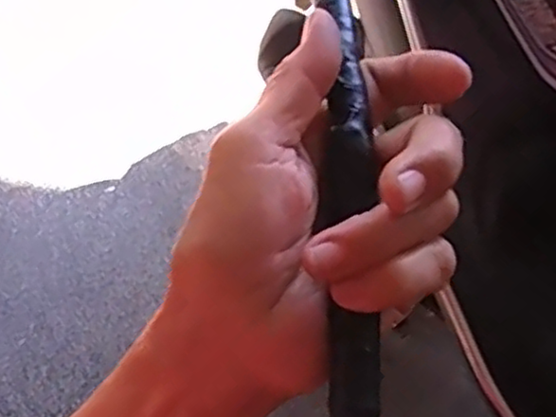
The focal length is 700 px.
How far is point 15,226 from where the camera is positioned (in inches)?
41.55

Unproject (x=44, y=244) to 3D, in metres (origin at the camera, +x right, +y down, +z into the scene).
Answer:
(-0.357, 0.056, 1.036)

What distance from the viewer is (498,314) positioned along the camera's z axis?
0.569m

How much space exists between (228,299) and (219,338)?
0.014 meters

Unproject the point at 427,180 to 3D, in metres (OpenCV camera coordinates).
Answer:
(0.045, -0.008, 0.216)

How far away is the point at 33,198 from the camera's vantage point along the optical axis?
1.095 meters

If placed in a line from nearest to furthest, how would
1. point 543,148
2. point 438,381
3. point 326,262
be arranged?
point 326,262 → point 543,148 → point 438,381

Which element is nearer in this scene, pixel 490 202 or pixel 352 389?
pixel 352 389

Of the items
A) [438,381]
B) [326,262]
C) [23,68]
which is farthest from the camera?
[23,68]

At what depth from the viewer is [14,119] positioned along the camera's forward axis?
1340 mm

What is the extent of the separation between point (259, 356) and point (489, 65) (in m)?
0.510

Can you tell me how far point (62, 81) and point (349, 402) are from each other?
1.330 m

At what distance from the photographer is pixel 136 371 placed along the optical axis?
0.796ft

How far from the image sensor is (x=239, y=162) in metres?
0.221

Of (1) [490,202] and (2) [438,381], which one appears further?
(2) [438,381]

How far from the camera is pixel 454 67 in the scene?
0.793 feet

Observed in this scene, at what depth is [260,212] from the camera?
0.714 ft

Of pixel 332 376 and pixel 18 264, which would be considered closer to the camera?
pixel 332 376

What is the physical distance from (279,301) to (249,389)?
1.19 inches

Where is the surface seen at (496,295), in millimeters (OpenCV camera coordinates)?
(173, 69, 572)

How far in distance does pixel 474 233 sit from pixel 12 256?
0.712 metres

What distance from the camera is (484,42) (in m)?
0.660

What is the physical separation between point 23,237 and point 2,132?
380 millimetres
